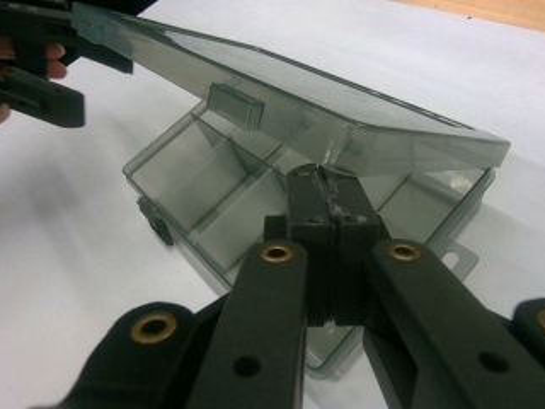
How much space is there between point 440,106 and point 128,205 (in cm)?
24.9

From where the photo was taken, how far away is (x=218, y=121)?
0.266 m

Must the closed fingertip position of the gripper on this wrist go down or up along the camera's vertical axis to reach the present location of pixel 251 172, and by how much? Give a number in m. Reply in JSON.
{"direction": "up", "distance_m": 0.030}

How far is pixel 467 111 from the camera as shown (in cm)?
24.3

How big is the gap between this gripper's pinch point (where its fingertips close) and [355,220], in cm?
3.1

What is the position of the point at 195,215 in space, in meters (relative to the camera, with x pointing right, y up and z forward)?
(-0.054, -0.008, 0.262)

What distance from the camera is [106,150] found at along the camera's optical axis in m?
0.361

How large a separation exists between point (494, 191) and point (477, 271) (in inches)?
2.04

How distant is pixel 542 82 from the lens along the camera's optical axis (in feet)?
0.772

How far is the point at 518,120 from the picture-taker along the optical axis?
226mm

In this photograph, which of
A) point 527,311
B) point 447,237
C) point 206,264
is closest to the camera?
point 527,311

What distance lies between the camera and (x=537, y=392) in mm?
44

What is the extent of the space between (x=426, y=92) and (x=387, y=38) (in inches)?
3.17

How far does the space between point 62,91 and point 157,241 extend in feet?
0.373

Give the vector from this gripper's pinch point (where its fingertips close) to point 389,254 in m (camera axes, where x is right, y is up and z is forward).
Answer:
(0.009, -0.004, -0.038)

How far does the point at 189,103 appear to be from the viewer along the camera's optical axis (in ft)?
1.177

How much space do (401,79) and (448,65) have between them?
0.117ft

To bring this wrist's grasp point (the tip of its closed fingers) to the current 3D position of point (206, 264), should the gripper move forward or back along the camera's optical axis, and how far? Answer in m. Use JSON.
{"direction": "forward", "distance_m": 0.084}

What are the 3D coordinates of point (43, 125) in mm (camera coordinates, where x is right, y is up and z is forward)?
(-264, 92, 438)

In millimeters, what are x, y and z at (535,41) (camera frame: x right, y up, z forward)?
(190, 118, 256)

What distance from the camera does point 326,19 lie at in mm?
363

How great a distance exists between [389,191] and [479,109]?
88mm

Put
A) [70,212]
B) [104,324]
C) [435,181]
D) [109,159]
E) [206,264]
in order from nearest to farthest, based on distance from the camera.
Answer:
[206,264], [435,181], [104,324], [70,212], [109,159]

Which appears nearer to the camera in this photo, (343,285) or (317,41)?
(343,285)

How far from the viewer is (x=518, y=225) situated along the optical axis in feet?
0.633

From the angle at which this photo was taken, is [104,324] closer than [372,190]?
No

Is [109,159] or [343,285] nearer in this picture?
[343,285]
